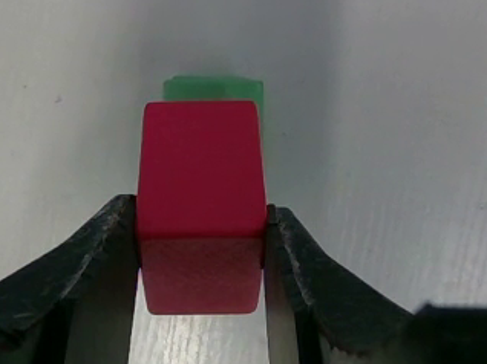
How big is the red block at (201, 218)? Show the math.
Physical span ~ 5.8 cm
Endpoints: (201, 101), (201, 312)
Span in pixels = 312 - 101 = 211 px
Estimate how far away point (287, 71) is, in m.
0.251
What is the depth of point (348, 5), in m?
0.250
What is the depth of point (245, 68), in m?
0.251
